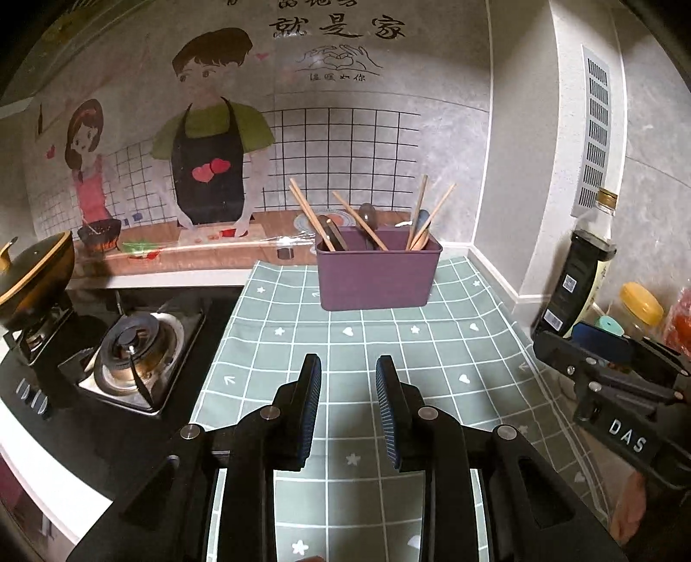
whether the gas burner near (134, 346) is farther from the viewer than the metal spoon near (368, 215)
no

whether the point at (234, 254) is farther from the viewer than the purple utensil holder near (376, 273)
yes

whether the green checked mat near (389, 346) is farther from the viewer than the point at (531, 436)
yes

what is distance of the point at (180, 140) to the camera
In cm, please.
38.0 centimetres

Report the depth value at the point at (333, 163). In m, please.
0.436 metres

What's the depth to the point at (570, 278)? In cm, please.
27.4 centimetres

